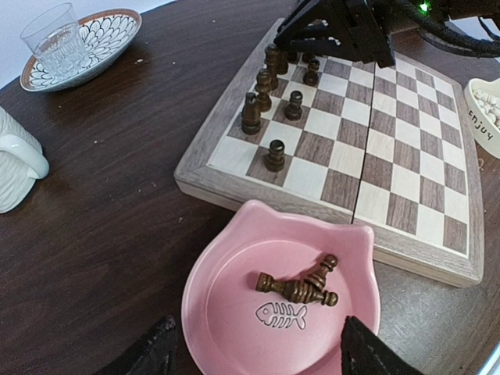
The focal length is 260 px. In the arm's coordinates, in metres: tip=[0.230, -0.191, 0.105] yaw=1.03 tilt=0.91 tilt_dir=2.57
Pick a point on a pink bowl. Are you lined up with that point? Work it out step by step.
Pink bowl: pixel (237, 333)
Where the gripper would land if it went straight down: (255, 327)
Error right in the image ~ -0.012 m
Error up in the image ~ -0.005 m
Image right, in the arm's axes = (cos(yaw), sin(yaw)) = (cos(1.03), sin(1.03)) = (0.515, 0.857)
Image up, in the arm's axes = (-sin(yaw), cos(yaw)) = (-0.857, 0.515)
Move = error right * image right + error up * image up = -0.012 * (0.515, 0.857) + (-0.005) * (-0.857, 0.515) = (-0.002, -0.013) m
Goal = tip + move = (0.230, -0.191) + (-0.002, -0.013) = (0.228, -0.204) m
Length of the move = sqrt((-0.002)**2 + (-0.013)**2) = 0.013 m
Lined up (within 0.02 m)? 0.013 < 0.02, so yes
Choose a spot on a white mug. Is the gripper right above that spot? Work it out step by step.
White mug: pixel (30, 162)
Where the gripper would land if it went straight down: (255, 327)
Error right in the image ~ -0.210 m
Error up in the image ~ 0.113 m
Image right, in the arm's axes = (cos(yaw), sin(yaw)) = (cos(1.03), sin(1.03)) = (0.515, 0.857)
Image up, in the arm's axes = (-sin(yaw), cos(yaw)) = (-0.857, 0.515)
Move = error right * image right + error up * image up = -0.210 * (0.515, 0.857) + 0.113 * (-0.857, 0.515) = (-0.205, -0.122) m
Goal = tip + move = (0.230, -0.191) + (-0.205, -0.122) = (0.025, -0.313) m
Length of the move = sqrt((-0.205)**2 + (-0.122)**2) = 0.239 m
Lined up (within 0.02 m)? 0.239 >= 0.02, so no
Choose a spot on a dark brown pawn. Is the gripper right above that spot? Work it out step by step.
Dark brown pawn: pixel (292, 109)
Where the gripper would land if it went straight down: (255, 327)
Error right in the image ~ 0.031 m
Error up in the image ~ 0.172 m
Image right, in the arm's axes = (cos(yaw), sin(yaw)) = (cos(1.03), sin(1.03)) = (0.515, 0.857)
Image up, in the arm's axes = (-sin(yaw), cos(yaw)) = (-0.857, 0.515)
Move = error right * image right + error up * image up = 0.031 * (0.515, 0.857) + 0.172 * (-0.857, 0.515) = (-0.131, 0.115) m
Goal = tip + move = (0.230, -0.191) + (-0.131, 0.115) = (0.099, -0.076) m
Length of the move = sqrt((-0.131)**2 + 0.115**2) = 0.174 m
Lined up (within 0.02 m)? 0.174 >= 0.02, so no
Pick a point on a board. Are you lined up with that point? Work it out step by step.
Board: pixel (380, 156)
Where the gripper would land if it went straight down: (255, 327)
Error right in the image ~ 0.110 m
Error up in the image ~ 0.135 m
Image right, in the arm's axes = (cos(yaw), sin(yaw)) = (cos(1.03), sin(1.03)) = (0.515, 0.857)
Image up, in the arm's axes = (-sin(yaw), cos(yaw)) = (-0.857, 0.515)
Move = error right * image right + error up * image up = 0.110 * (0.515, 0.857) + 0.135 * (-0.857, 0.515) = (-0.059, 0.164) m
Goal = tip + move = (0.230, -0.191) + (-0.059, 0.164) = (0.171, -0.027) m
Length of the move = sqrt((-0.059)**2 + 0.164**2) = 0.174 m
Lined up (within 0.02 m)? 0.174 >= 0.02, so no
